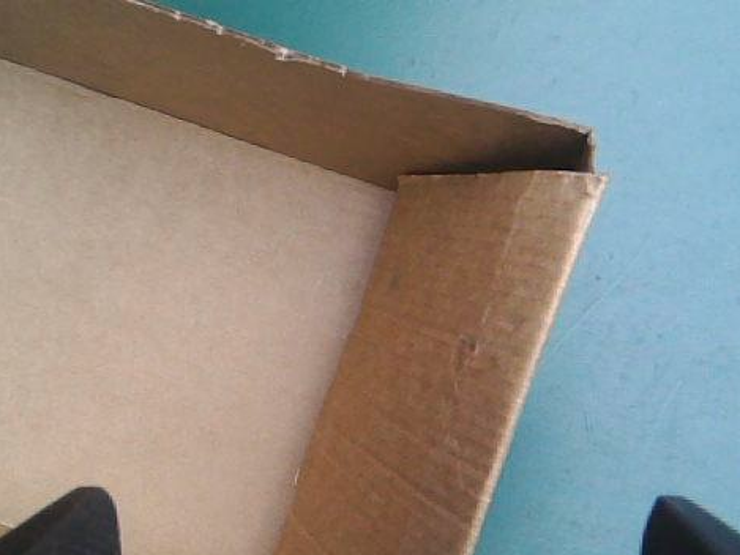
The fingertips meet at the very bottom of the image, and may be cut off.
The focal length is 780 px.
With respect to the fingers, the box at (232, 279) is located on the left.
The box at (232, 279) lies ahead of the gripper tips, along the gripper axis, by 0.19 meters.
